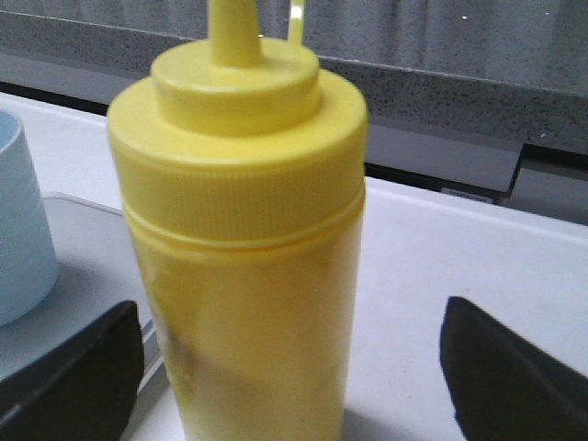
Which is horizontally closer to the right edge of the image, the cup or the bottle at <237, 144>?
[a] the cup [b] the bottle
b
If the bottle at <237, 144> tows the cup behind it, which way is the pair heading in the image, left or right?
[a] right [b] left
a
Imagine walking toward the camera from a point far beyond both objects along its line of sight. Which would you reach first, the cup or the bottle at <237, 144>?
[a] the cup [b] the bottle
a
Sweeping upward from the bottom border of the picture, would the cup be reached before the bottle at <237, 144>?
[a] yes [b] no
a
